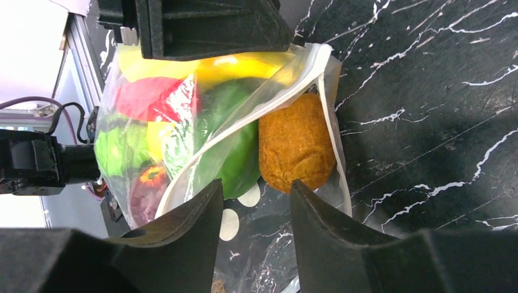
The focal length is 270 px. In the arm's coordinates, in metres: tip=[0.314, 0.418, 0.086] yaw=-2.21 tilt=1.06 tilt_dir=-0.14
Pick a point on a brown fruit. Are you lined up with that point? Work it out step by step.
Brown fruit: pixel (295, 148)
Spot straight below the gripper: (271, 176)
Gap right in the picture ~ 0.019 m
Gap up in the picture ~ 0.018 m
Picture right, in the arm's axes = (cos(yaw), sin(yaw)) = (cos(-2.21), sin(-2.21)) = (-0.597, -0.803)
Picture up, in the arm's axes = (-sin(yaw), cos(yaw)) = (0.803, -0.597)
Move = gap right * picture right + gap up * picture up = 0.019 * (-0.597, -0.803) + 0.018 * (0.803, -0.597) = (0.003, -0.026) m
Target = tip + move = (0.314, 0.418) + (0.003, -0.026) = (0.317, 0.392) m
Length of the move = sqrt(0.003**2 + (-0.026)**2) = 0.026 m
Lined up (within 0.02 m)? 0.026 >= 0.02, so no
